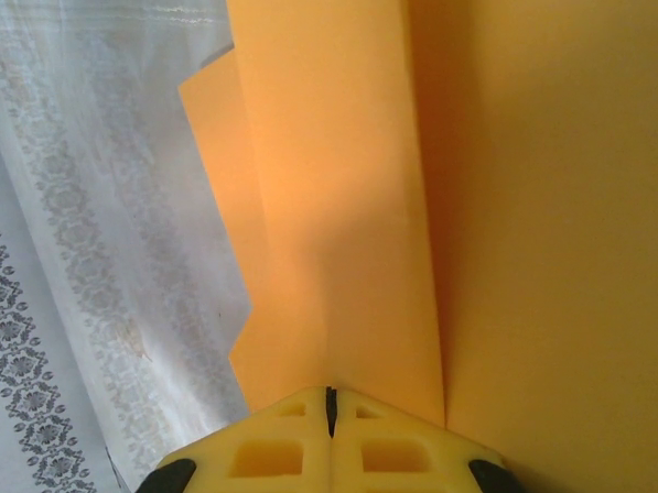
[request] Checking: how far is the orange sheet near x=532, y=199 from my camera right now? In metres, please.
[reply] 0.049
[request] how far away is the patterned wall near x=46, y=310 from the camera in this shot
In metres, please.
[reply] 0.691
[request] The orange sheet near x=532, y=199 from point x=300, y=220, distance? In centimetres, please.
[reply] 4.4
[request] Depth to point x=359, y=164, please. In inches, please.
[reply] 2.6
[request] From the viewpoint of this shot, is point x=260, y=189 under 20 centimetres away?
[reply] Yes
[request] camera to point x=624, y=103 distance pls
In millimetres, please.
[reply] 40
